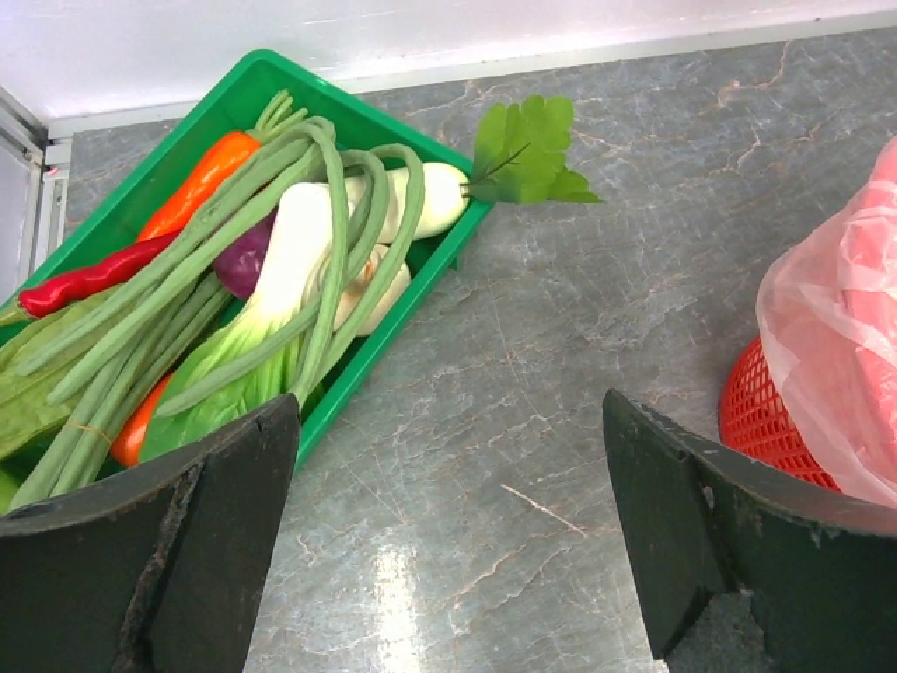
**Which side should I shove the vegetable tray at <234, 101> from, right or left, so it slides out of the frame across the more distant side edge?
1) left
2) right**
1

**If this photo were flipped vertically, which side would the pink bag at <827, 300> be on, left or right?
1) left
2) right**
2

